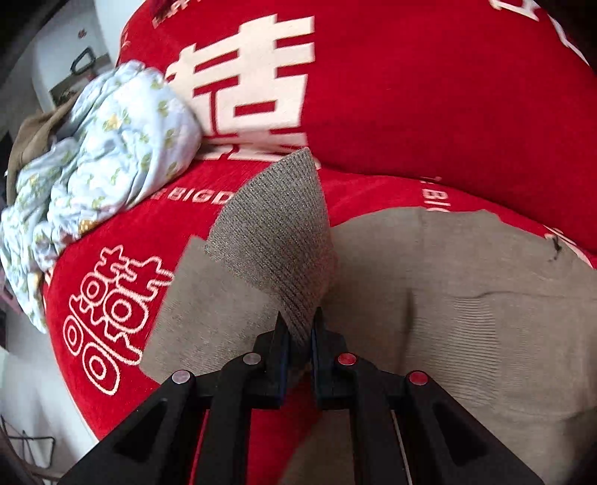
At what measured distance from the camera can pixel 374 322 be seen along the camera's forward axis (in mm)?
147

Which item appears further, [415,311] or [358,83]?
[358,83]

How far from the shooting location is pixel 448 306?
0.478 ft

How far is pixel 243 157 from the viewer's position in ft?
1.240

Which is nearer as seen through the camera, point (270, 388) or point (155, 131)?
point (270, 388)

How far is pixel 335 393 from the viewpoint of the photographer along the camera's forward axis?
0.067 meters

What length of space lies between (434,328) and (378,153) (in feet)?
0.768

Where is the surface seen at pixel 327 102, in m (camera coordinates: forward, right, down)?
(0.252, 0.035, -0.200)

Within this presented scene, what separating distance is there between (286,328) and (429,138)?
0.867 feet

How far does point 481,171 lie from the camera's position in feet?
0.683

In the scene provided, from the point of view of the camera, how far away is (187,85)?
0.317 metres

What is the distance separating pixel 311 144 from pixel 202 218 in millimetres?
183

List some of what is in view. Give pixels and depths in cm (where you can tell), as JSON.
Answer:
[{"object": "brown cloth", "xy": [34, 138]}, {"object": "crumpled pale blue patterned cloth", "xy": [105, 160]}, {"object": "taupe knit garment", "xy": [466, 299], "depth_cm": 14.6}]

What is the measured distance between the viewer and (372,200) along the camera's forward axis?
0.268 meters

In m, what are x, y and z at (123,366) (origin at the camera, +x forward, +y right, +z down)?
(0.155, -0.174, 0.109)

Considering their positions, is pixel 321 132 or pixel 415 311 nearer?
pixel 415 311

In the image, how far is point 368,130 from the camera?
9.88 inches

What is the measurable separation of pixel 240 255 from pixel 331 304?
0.280 ft
